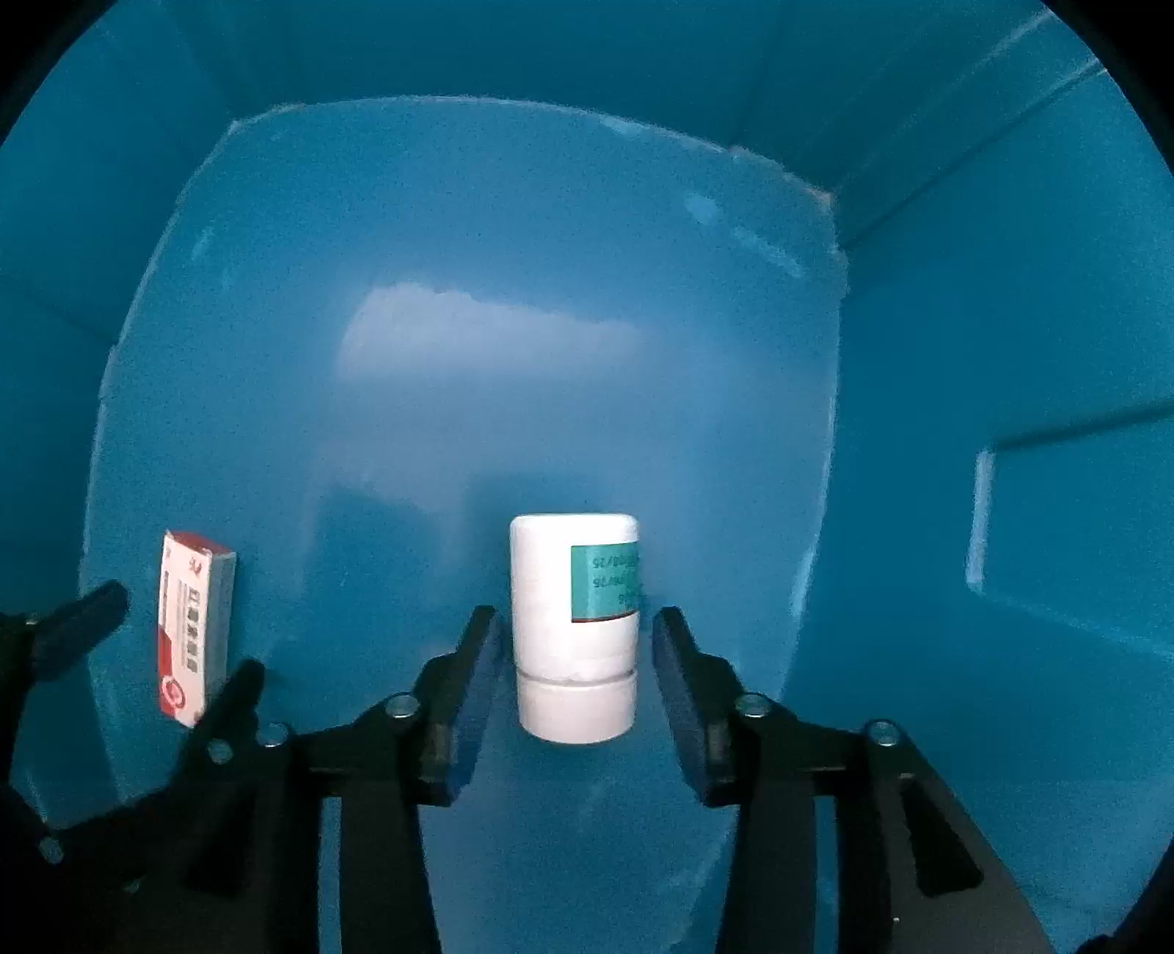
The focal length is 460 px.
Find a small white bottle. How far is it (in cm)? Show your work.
Pixel: (572, 564)
Opposite edges: (513, 630), (637, 627)
Size in the image = √((637 - 513)² + (630 - 627)²) = 124 px
Actual size ≈ 2.9 cm
Depth = focal length × actual size / size in the image = 460 × 2.9 / 124 = 10.8 cm
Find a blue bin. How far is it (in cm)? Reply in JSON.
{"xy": [817, 289], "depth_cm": 14.2}
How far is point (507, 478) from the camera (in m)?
0.13
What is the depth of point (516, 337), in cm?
12.9
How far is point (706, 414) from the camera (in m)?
0.14
